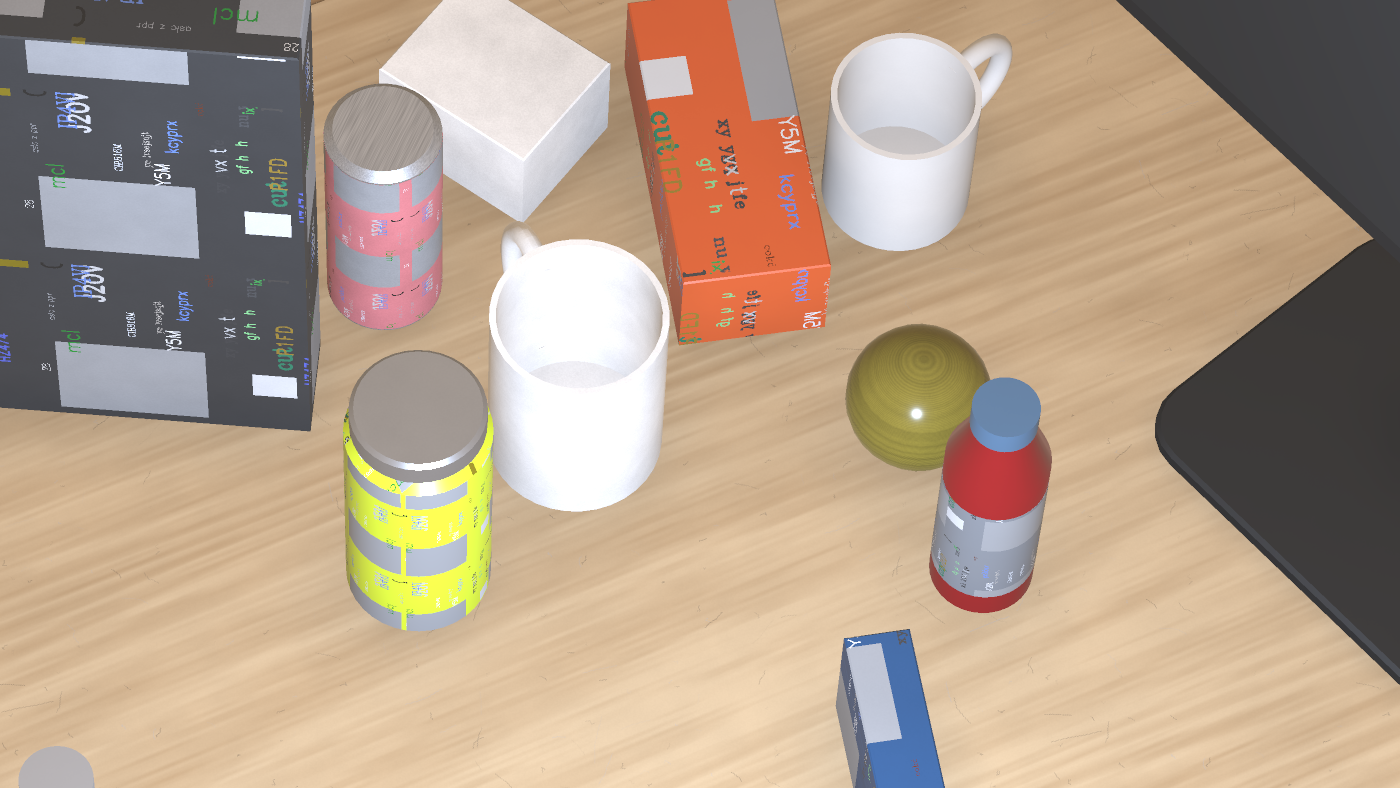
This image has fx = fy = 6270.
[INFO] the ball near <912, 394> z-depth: 9.2 feet
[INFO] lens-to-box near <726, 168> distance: 9.4 feet
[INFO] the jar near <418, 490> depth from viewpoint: 8.8 feet
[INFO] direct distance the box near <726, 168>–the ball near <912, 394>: 0.5 feet
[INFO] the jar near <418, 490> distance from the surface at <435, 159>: 0.6 feet
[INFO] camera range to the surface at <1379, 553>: 9.3 feet
